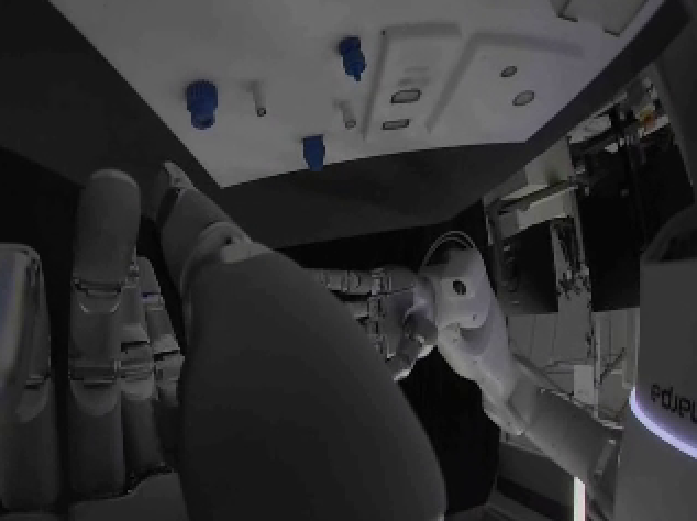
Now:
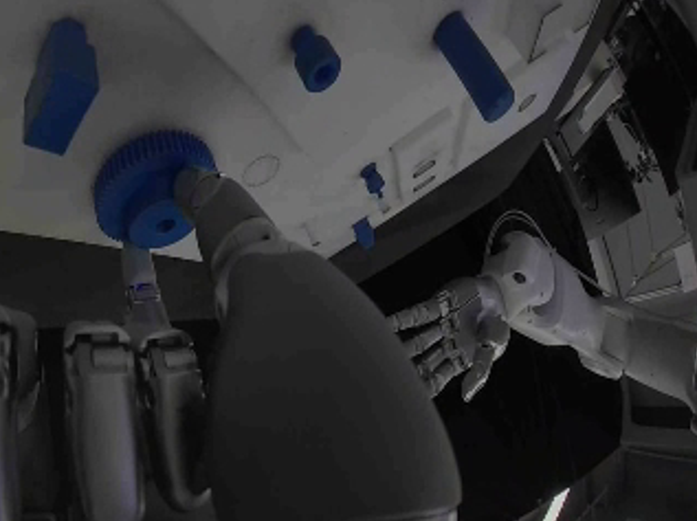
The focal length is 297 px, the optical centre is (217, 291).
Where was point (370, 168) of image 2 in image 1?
[353, 42]
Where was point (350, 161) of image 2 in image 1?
[336, 8]
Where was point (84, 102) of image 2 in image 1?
moved
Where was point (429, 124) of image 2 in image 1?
[434, 29]
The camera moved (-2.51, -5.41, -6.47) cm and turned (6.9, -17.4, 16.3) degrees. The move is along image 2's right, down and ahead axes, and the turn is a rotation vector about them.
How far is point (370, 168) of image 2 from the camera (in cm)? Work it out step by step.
Match in image 1: (353, 42)
Lens distortion: too large to triangulate
Depth ≈ 19.6 cm
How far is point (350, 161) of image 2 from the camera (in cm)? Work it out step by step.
Match in image 1: (336, 8)
Lens distortion: too large to triangulate
Depth ≈ 18.3 cm
